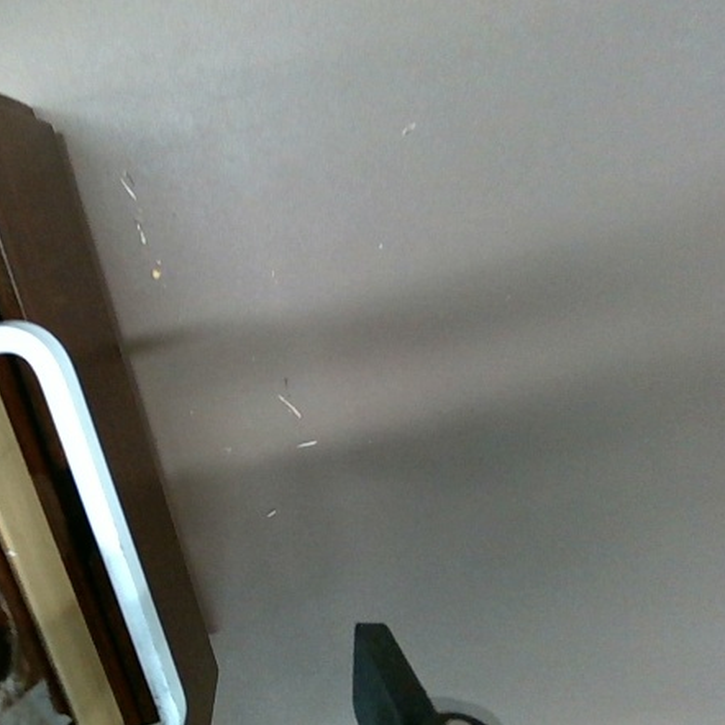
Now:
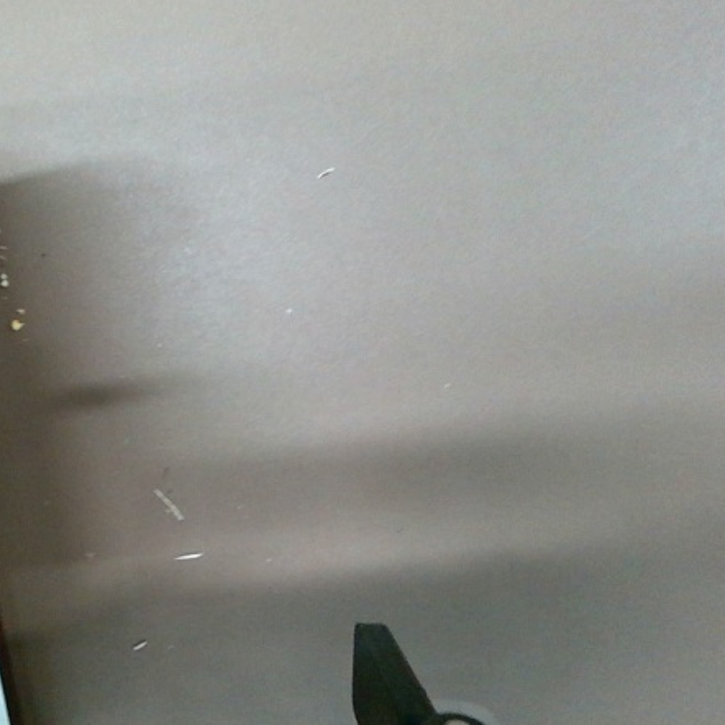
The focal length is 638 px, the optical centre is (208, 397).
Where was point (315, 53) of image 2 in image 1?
[397, 21]
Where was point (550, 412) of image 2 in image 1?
[592, 309]
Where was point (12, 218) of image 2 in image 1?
[144, 185]
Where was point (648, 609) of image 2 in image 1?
[665, 452]
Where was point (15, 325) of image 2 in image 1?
[155, 274]
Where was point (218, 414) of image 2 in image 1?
[327, 331]
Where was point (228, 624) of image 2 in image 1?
[341, 491]
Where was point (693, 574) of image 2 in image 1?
[700, 424]
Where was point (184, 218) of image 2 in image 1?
[291, 174]
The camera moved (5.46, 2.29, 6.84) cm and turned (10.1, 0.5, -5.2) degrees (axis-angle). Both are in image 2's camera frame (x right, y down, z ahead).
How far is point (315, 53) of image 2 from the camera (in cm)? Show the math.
Same point in image 1: (397, 21)
Lens distortion: small
Corrected for the turn = (397, 21) rotated by (-10.1, -0.5, 5.2) degrees = (402, 176)
Disparity in y = 176 − 53 = 123 px
Pixels from centre = 176 − 397 = -221 px
Depth = (focal length × move down − pixels from centre × move ahead) ÷ disparity = (638 × 2.29 − (-221) × 6.84) ÷ 123 = (1461.02 − (-1511.64)) ÷ 123 = 2972.66 ÷ 123 = 24.2 cm
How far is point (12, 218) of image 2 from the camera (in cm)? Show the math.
Same point in image 1: (144, 185)
Lens distortion: small
Corrected for the turn = (144, 185) rotated by (-10.1, -0.5, 5.2) degrees = (155, 299)
Disparity in x = 155 − 12 = 143 px
Pixels from centre = 155 − 208 = -53 px
Depth = (focal length × move right − pixels from centre × move ahead) ÷ disparity = (638 × 5.46 − (-53) × 6.84) ÷ 143 = (3483.48 − (-362.52)) ÷ 143 = 3846 ÷ 143 = 26.9 cm
